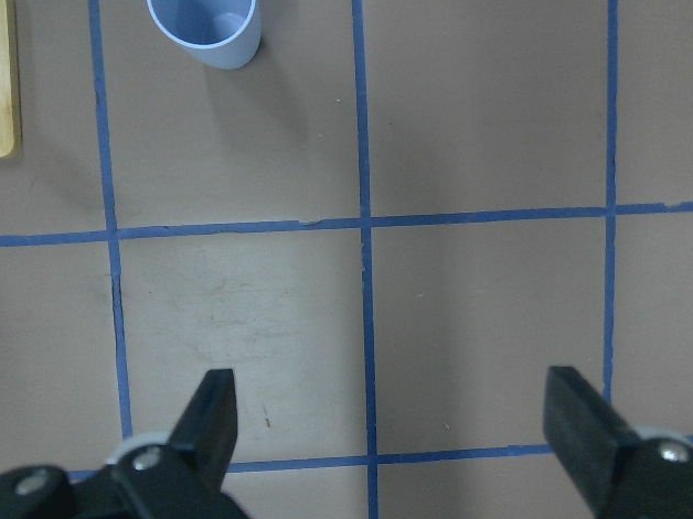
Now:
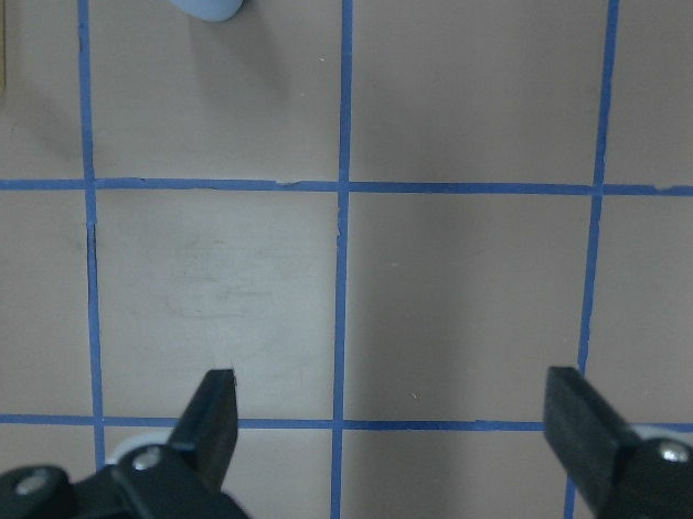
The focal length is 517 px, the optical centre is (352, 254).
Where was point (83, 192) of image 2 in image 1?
[106, 243]
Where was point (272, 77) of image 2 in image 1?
[289, 120]
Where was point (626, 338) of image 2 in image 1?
[648, 353]
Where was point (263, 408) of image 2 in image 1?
[296, 448]
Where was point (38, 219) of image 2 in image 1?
[60, 273]
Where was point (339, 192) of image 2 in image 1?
[361, 228]
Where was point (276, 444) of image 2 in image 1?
[312, 483]
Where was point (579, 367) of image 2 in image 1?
[605, 385]
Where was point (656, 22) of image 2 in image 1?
[654, 49]
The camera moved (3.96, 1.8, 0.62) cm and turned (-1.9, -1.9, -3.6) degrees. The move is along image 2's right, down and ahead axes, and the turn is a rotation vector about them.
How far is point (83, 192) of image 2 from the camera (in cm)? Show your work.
In image 1: (106, 243)
Lens distortion: small
Corrected for the turn = (106, 243) rotated by (1.9, 1.9, 3.6) degrees = (128, 211)
Parallax in x = 128 − 83 = 45 px
Pixels from centre = 128 − 352 = -224 px
Depth = (focal length × move right − pixels from centre × move ahead) ÷ parallax = (517 × 3.96 − (-224) × 0.62) ÷ 45 = (2047.32 − (-138.88)) ÷ 45 = 2186.2 ÷ 45 = 48.6 cm
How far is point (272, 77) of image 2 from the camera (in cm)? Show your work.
In image 1: (289, 120)
Lens distortion: small
Corrected for the turn = (289, 120) rotated by (1.9, 1.9, 3.6) degrees = (315, 99)
Parallax in x = 315 − 272 = 43 px
Pixels from centre = 315 − 352 = -37 px
Depth = (focal length × move right − pixels from centre × move ahead) ÷ parallax = (517 × 3.96 − (-37) × 0.62) ÷ 43 = (2047.32 − (-22.94)) ÷ 43 = 2070.26 ÷ 43 = 48.1 cm
